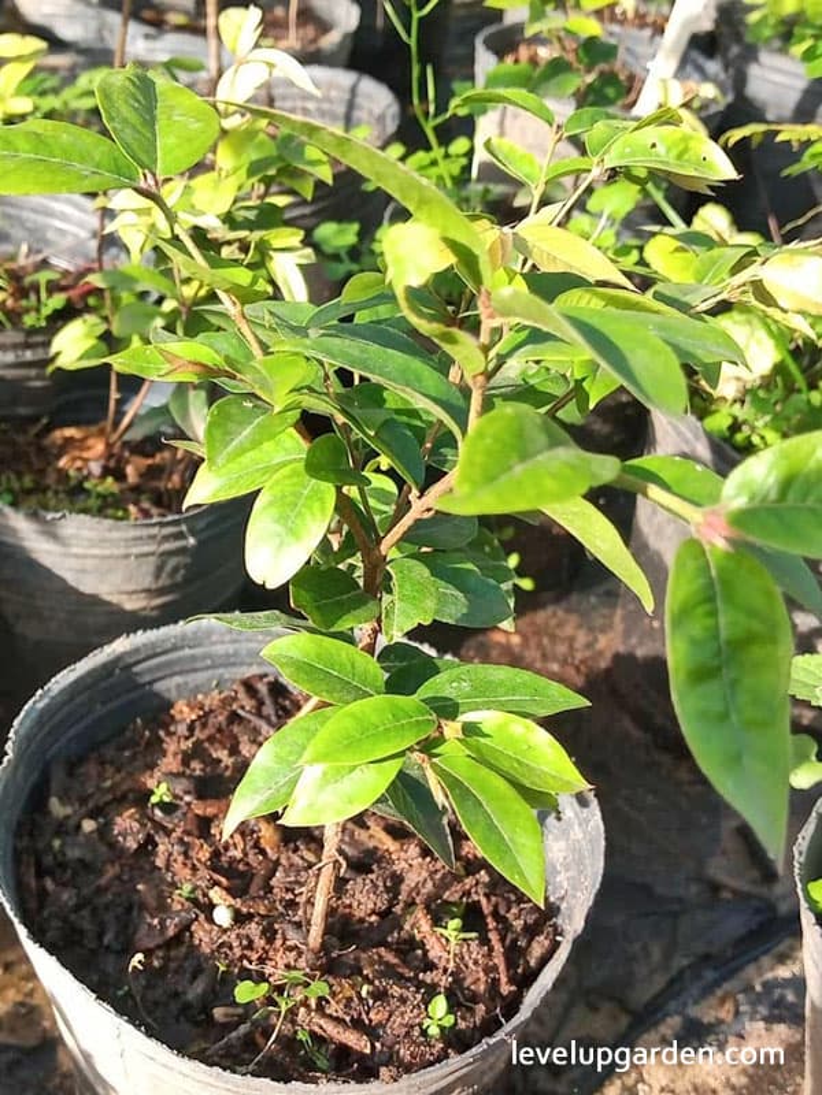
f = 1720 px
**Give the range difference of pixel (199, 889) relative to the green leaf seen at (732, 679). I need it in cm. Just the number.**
22.9

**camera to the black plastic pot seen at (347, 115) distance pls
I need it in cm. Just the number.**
112.3

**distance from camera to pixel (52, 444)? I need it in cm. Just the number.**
81.2

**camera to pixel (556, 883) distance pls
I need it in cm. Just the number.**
60.8

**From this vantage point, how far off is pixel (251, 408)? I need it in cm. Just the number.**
45.6

